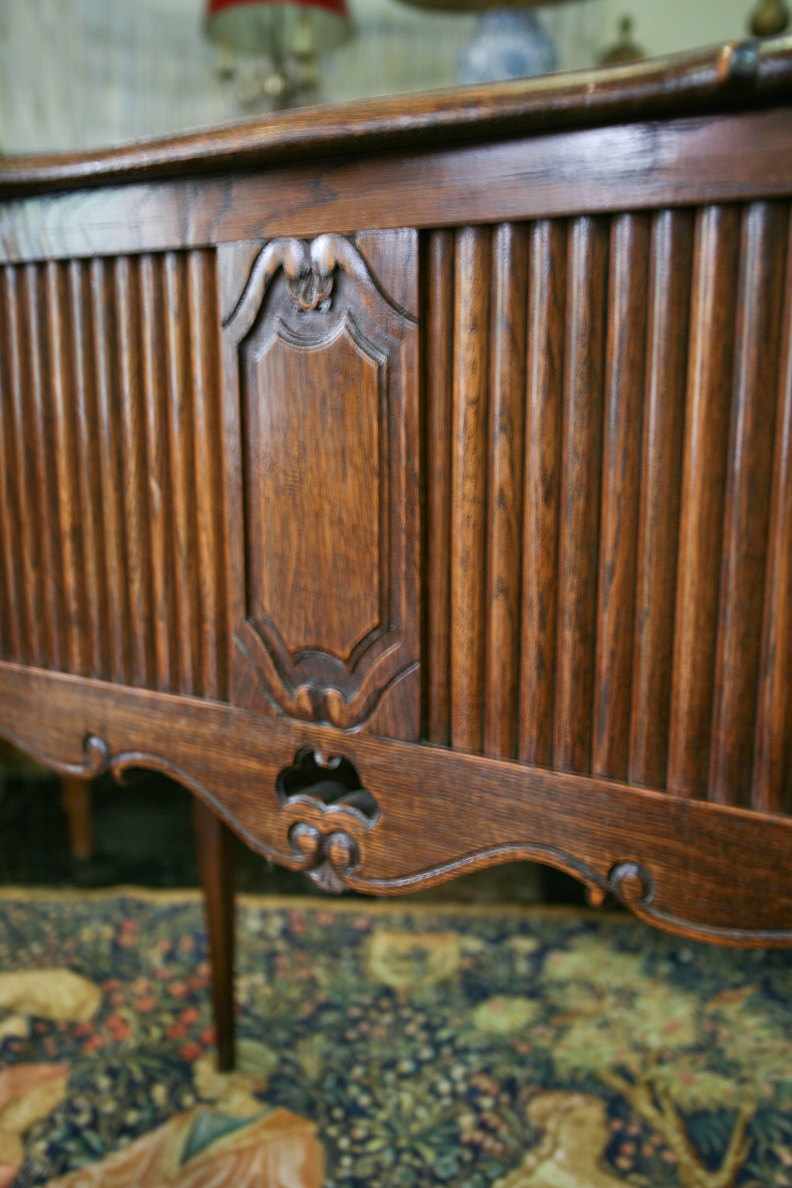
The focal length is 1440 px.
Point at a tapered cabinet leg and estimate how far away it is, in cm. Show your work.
Position in the image: (219, 921)
Edges: (202, 802), (228, 1068)
Span in pixels = √((228 - 202)² + (1068 - 802)²) = 267 px
True span ≈ 27.0 cm
Depth = focal length × true span / span in pixels = 1440 × 27.0 / 267 = 145.6 cm
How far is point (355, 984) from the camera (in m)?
1.67
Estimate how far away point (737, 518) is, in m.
0.95
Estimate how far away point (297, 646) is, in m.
1.14
